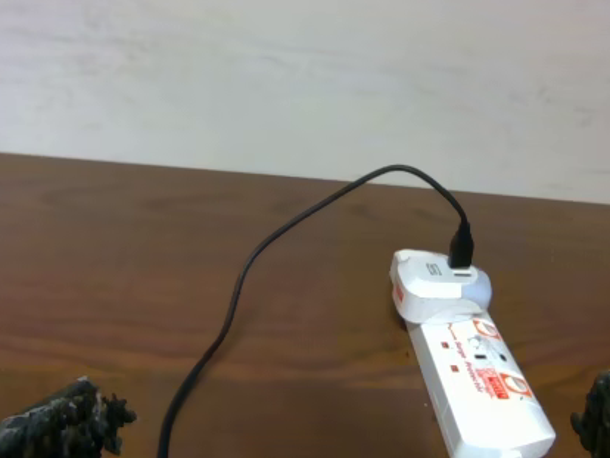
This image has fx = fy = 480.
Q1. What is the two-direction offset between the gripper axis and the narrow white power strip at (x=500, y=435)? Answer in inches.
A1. 3.8 right; 5.5 down

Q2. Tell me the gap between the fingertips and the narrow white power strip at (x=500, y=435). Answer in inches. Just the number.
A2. 8.6

